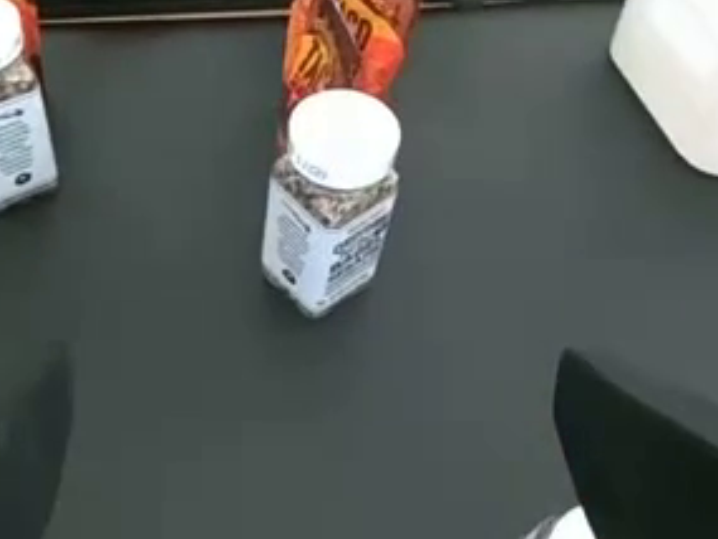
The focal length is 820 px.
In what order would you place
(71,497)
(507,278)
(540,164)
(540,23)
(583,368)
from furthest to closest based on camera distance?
(540,23)
(540,164)
(507,278)
(71,497)
(583,368)

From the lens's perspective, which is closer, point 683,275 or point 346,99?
point 346,99

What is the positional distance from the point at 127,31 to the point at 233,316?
0.722 ft

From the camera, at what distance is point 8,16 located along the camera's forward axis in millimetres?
342

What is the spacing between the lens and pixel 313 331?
39.8cm

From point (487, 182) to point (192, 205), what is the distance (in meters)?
0.17

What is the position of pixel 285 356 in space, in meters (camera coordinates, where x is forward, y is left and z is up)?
(0.388, 0.036, -0.041)

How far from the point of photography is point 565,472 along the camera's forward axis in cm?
37.9

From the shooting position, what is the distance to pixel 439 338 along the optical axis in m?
0.41

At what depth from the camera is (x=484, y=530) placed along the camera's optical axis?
14.07 inches

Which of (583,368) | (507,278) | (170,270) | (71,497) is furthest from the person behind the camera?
(507,278)

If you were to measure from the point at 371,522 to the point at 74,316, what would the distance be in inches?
6.59

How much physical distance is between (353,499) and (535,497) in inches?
3.12

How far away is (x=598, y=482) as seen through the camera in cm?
10.1

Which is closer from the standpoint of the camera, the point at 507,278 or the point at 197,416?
the point at 197,416

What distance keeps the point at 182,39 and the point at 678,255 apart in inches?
12.39

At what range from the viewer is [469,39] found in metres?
0.54

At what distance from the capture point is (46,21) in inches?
19.40

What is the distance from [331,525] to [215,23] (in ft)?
1.06

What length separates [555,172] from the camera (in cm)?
48.3

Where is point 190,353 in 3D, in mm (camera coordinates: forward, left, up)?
(381, 81, -40)

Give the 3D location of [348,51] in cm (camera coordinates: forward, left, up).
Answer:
(41.3, 0.6, 11.1)
